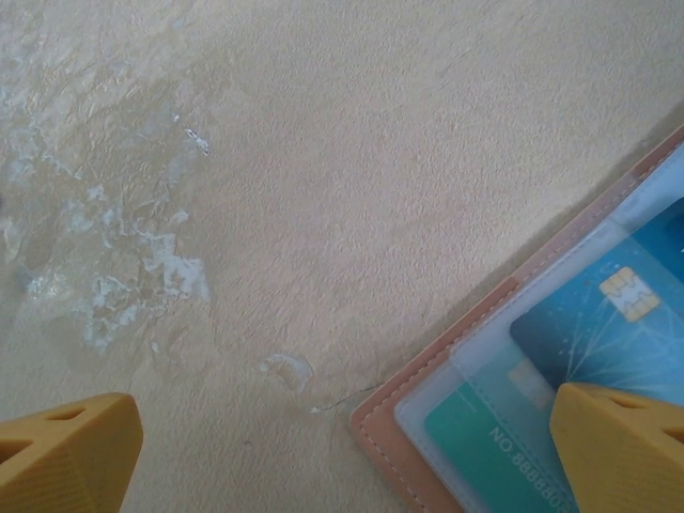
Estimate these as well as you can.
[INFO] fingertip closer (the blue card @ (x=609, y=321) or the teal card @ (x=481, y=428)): the teal card
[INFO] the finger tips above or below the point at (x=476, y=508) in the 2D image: above
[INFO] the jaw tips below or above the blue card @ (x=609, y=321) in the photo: below
